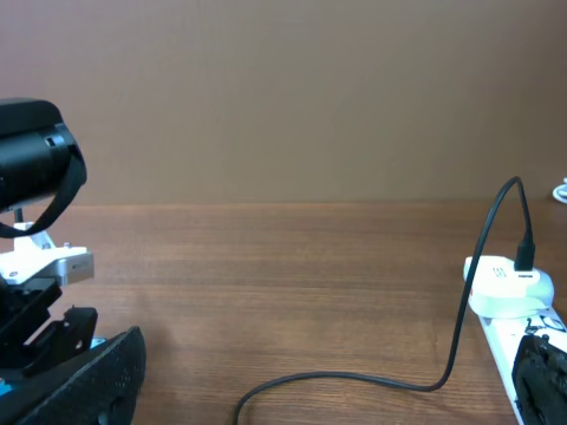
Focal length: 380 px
The distance from the fingertips to the socket at pixel column 522, row 309 is 28.9cm.
